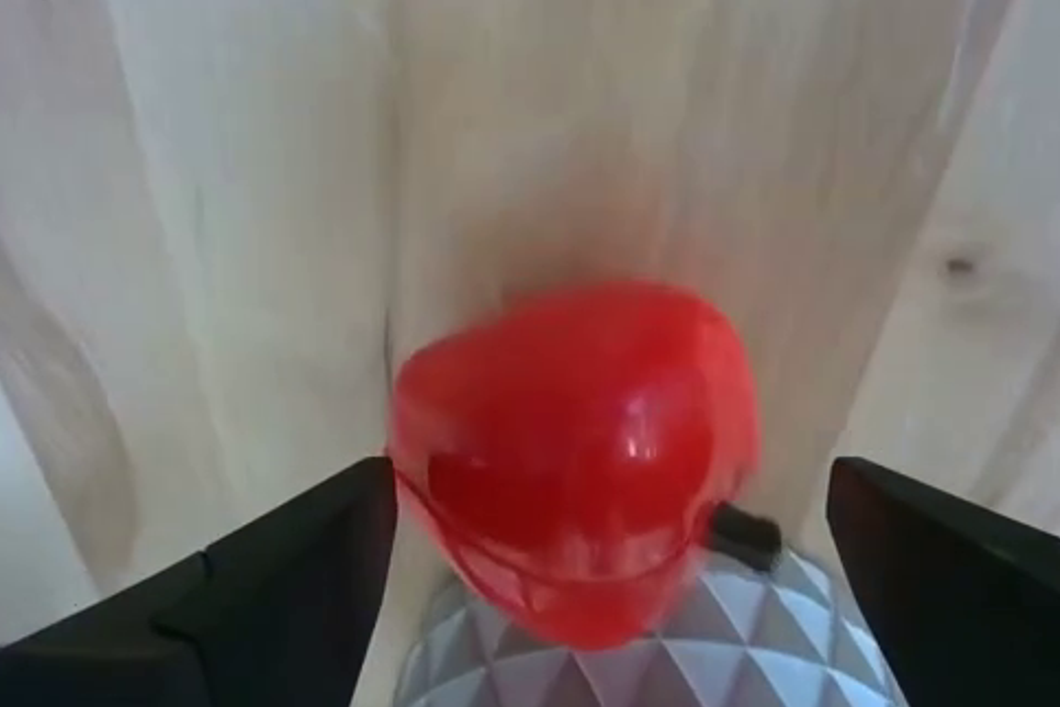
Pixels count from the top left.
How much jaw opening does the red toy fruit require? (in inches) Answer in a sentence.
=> The span of the red toy fruit from edge to edge is 2.1 inches.
